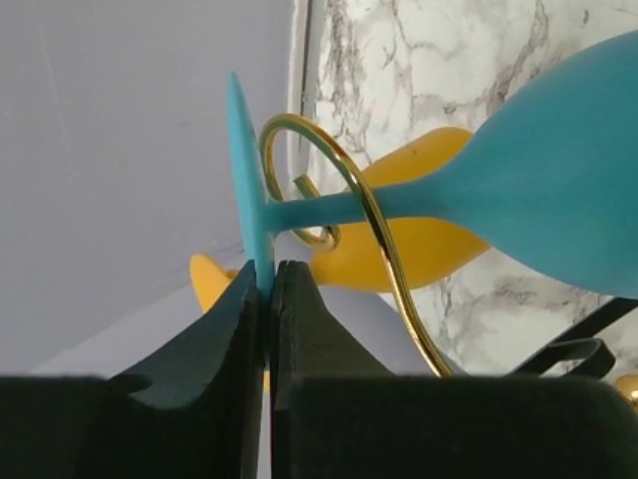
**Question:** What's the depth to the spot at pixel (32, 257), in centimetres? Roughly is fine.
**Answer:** 52

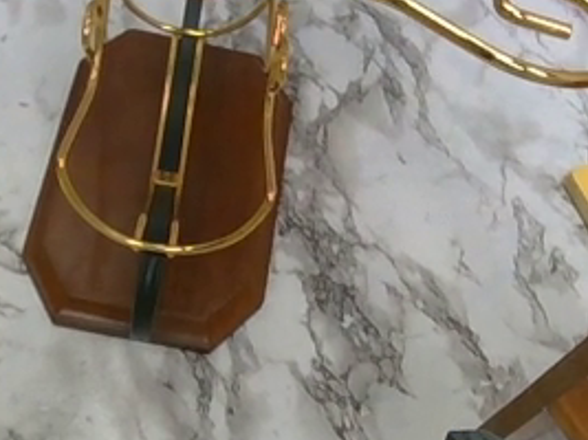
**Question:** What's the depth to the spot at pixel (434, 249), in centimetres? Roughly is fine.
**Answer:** 55

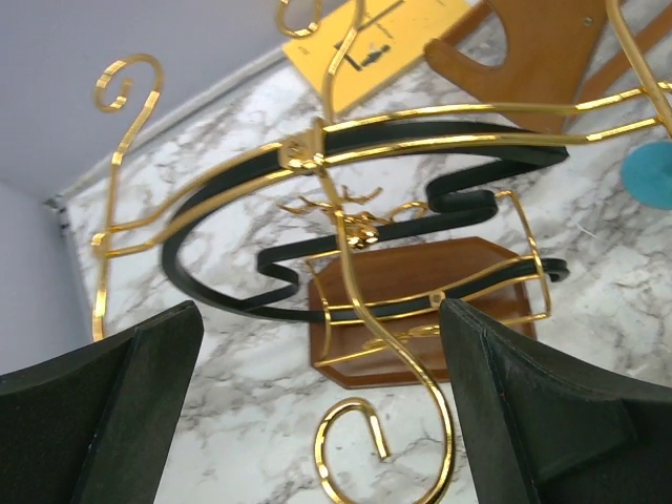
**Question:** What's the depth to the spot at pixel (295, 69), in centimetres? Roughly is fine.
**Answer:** 56

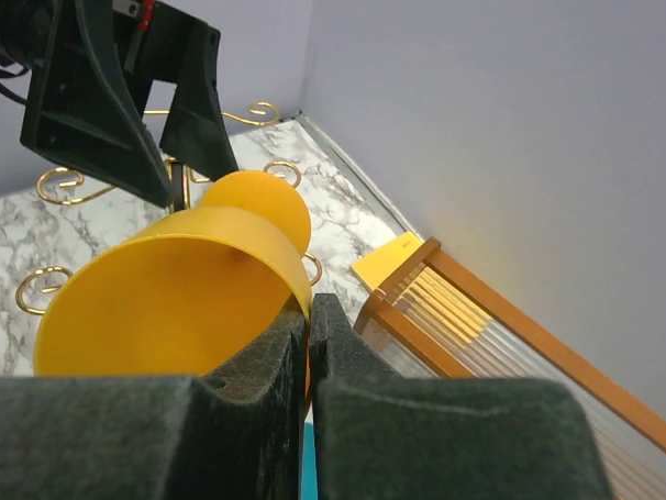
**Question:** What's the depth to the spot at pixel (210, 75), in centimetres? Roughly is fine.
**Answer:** 32

